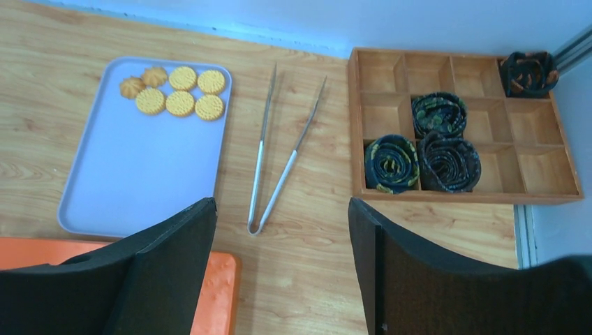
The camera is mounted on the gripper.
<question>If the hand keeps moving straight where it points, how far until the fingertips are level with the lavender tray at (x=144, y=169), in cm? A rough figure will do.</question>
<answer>22</answer>
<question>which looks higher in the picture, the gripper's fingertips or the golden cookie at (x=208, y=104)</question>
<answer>the golden cookie at (x=208, y=104)</answer>
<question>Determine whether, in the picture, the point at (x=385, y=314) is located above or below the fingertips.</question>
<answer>below</answer>
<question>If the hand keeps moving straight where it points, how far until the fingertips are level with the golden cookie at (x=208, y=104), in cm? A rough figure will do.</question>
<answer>33</answer>
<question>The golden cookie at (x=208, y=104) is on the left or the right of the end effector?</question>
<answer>left</answer>
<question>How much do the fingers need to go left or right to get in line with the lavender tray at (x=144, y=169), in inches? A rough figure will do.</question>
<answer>9 to the left</answer>
